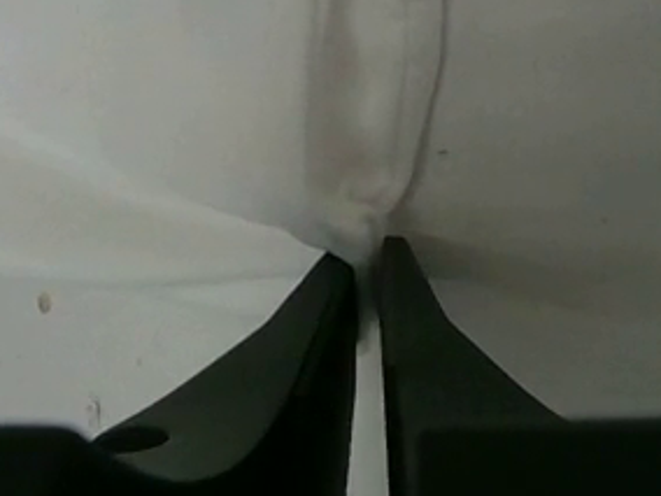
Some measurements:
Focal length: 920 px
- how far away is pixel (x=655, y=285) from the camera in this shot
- 12.8 centimeters.
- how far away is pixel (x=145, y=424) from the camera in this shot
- 8.1 centimeters.
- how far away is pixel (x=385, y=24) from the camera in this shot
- 14.0 centimeters.
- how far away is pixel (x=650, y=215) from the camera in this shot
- 12.5 centimeters.
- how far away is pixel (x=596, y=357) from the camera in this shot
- 13.7 centimeters.
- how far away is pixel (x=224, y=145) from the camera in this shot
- 16.7 centimeters.
